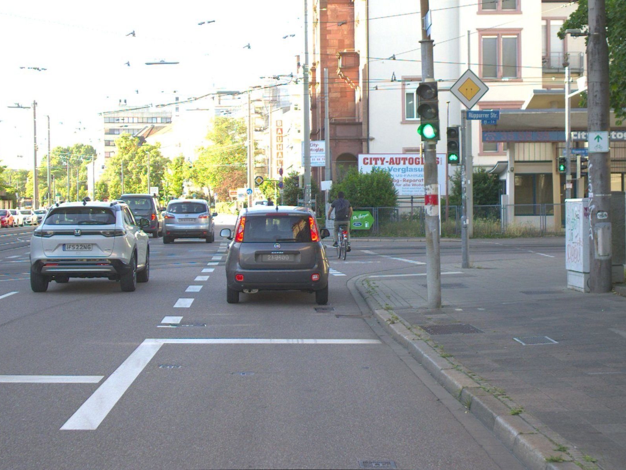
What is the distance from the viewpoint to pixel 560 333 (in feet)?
49.2

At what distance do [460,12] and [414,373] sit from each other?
61.4 m

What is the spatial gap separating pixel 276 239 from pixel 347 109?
57994 mm

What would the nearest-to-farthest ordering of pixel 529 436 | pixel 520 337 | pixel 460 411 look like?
pixel 529 436, pixel 460 411, pixel 520 337

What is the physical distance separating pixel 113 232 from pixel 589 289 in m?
7.72

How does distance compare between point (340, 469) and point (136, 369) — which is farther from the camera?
point (136, 369)

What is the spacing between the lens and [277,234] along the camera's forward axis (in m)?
20.6

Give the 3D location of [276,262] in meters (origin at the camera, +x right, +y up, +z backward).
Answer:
(-0.55, -0.41, -20.34)

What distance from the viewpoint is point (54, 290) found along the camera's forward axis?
22.8 m

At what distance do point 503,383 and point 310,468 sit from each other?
11.1 ft

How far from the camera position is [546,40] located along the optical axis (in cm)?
7205

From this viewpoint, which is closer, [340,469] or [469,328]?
[340,469]

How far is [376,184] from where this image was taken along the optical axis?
55.7 m

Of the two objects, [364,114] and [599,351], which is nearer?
[599,351]

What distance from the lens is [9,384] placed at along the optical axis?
462 inches

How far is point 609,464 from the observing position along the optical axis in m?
7.49

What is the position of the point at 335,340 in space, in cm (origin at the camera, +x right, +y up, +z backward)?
(27, -124, -1578)

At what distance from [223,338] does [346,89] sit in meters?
62.5

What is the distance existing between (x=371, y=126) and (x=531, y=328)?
57.5m

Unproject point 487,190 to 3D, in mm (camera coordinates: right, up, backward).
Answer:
(8598, 2177, -66184)

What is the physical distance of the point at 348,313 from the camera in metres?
19.6

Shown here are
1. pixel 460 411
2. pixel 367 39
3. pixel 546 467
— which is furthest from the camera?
pixel 367 39

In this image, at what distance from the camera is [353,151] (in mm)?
72729
